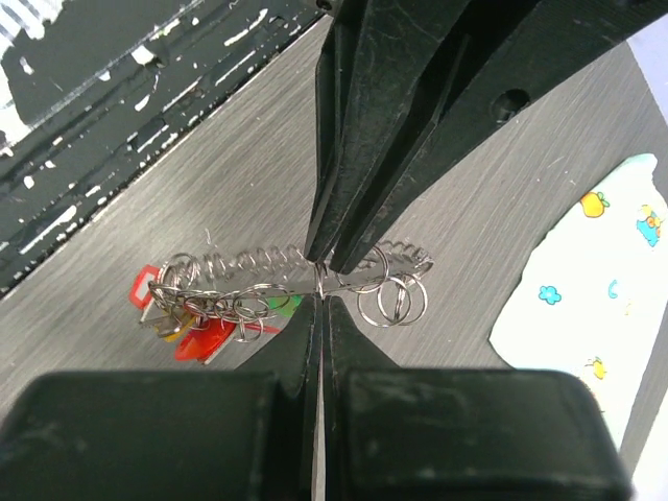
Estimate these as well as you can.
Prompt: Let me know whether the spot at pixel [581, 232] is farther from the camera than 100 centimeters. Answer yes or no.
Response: no

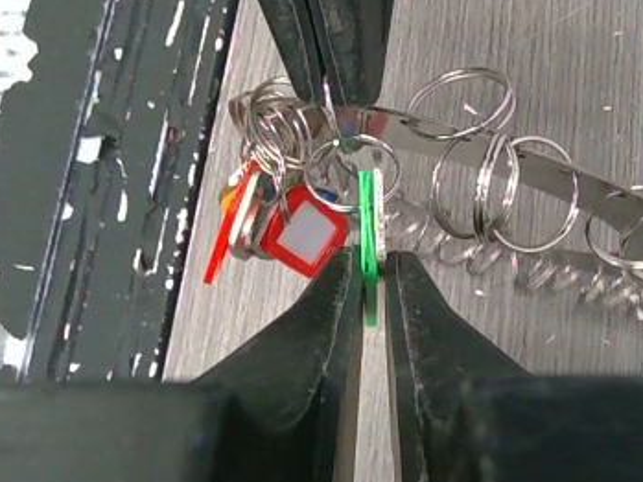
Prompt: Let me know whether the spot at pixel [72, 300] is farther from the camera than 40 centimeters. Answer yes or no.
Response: no

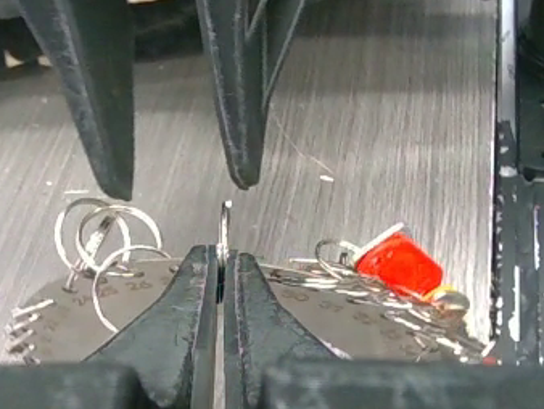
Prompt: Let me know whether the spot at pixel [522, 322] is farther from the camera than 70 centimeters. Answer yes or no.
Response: no

